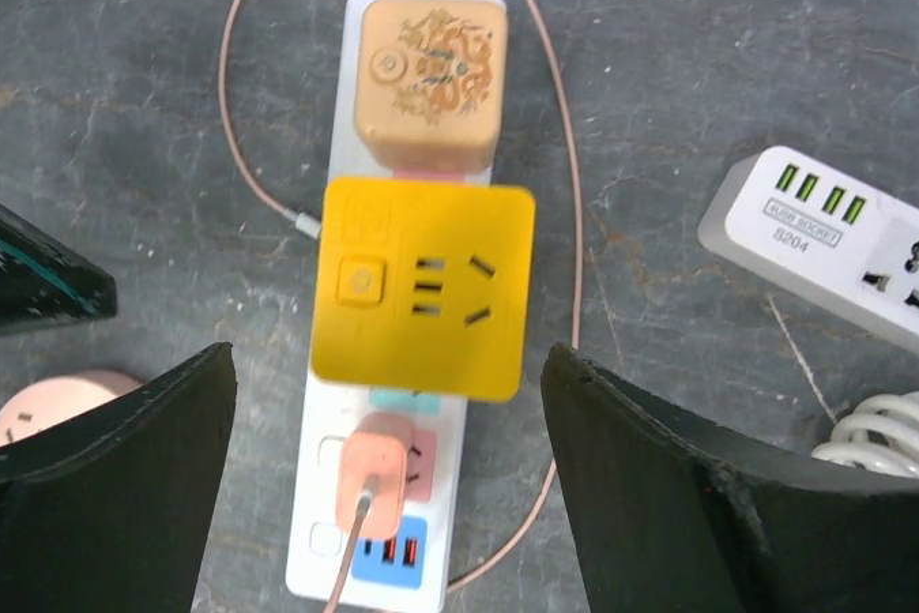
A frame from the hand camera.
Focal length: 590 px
**Question:** Scanning upward from the bottom edge of the image, which of the beige cube plug or the socket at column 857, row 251 do you hit first? Answer in JSON.
**Answer:** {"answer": "the socket"}

**Question:** Seen from the camera, does reaching the socket from its right put the hand between the beige cube plug and the socket? Answer in JSON.
**Answer:** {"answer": "no"}

**Question:** Seen from the wrist camera, if the arm fetches the socket and brings it back to the gripper's starting point, is the trip out a move to the left? Answer in JSON.
**Answer:** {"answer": "no"}

